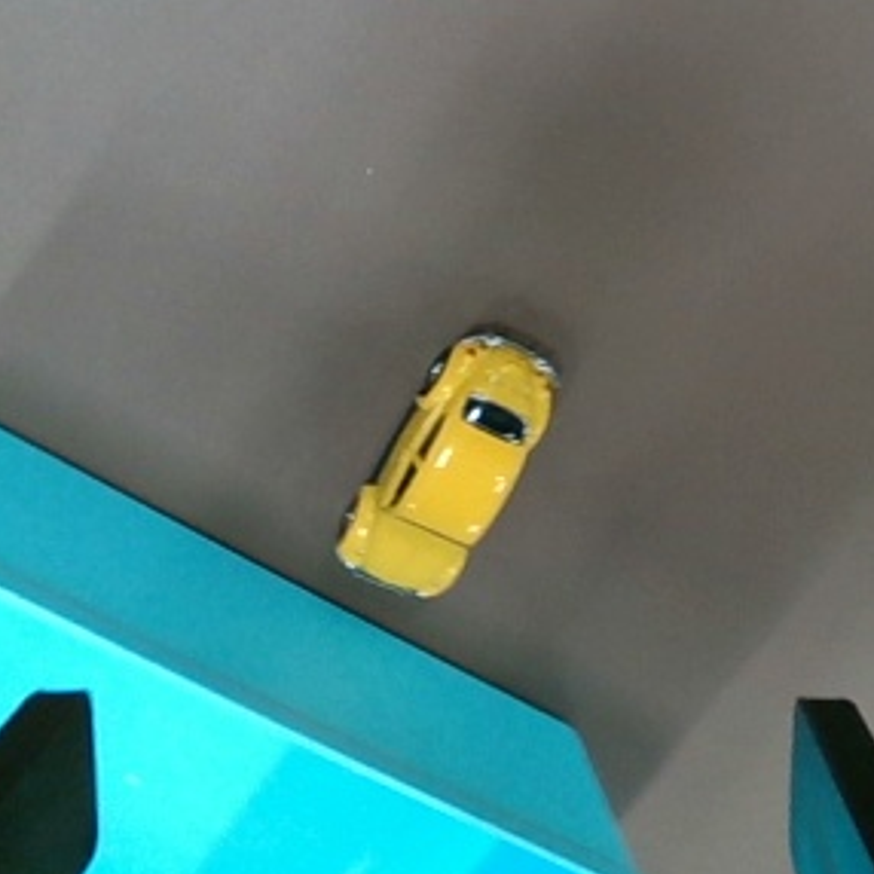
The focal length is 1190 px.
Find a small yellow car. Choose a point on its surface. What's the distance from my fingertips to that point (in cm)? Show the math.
Where the fingertips would meet: pixel (448, 720), depth ≈ 16.4 cm
Small yellow car: pixel (447, 472), depth ≈ 42.8 cm
Ahead = object depth − fingertip depth = 42.8 − 16.4 = 26.4 cm
Right of the fingertips ≈ -1.7 cm
Down from the fingertips ≈ 1.0 cm
Total distance = √(ahead² + right² + down²) = √(26.4² + (-1.7)² + 1.0²) = 26.5 cm
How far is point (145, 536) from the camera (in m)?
0.425
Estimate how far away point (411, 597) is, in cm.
48.1
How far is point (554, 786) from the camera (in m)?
0.450
